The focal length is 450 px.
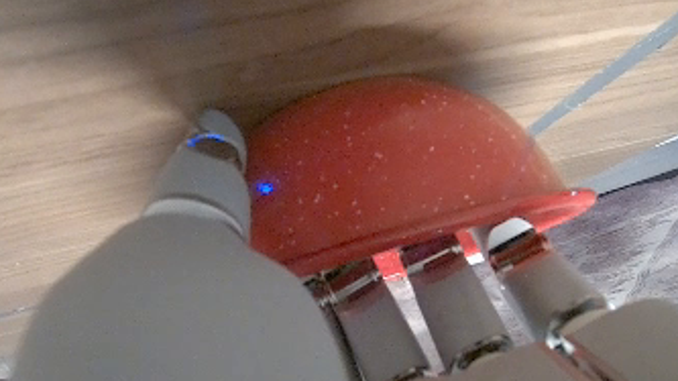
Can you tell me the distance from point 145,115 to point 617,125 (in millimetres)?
300

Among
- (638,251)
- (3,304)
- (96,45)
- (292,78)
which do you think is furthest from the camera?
(638,251)

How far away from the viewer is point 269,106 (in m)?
0.15

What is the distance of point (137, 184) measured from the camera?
17.4cm

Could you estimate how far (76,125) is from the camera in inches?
5.01

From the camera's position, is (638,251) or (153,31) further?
(638,251)

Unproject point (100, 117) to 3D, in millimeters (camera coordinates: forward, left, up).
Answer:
(127, 66, 18)

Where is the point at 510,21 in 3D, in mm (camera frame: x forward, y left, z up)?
(146, -51, 45)

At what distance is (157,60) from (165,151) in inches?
1.97

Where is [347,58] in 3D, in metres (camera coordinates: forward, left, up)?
(0.133, -0.002, 0.033)

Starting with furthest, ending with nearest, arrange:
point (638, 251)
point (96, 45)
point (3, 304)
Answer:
point (638, 251)
point (3, 304)
point (96, 45)

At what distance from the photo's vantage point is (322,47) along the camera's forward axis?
0.416ft

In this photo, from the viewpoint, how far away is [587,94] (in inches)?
9.07

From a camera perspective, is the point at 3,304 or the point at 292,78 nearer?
the point at 292,78

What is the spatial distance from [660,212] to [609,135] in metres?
0.45

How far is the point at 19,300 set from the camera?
291mm

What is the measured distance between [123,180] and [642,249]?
0.74m

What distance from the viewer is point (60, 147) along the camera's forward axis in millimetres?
135

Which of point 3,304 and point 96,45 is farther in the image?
point 3,304

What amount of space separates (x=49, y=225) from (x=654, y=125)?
389 mm

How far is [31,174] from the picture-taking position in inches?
5.63

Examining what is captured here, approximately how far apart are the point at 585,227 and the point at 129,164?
2.295 ft

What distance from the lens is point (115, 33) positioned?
101 mm
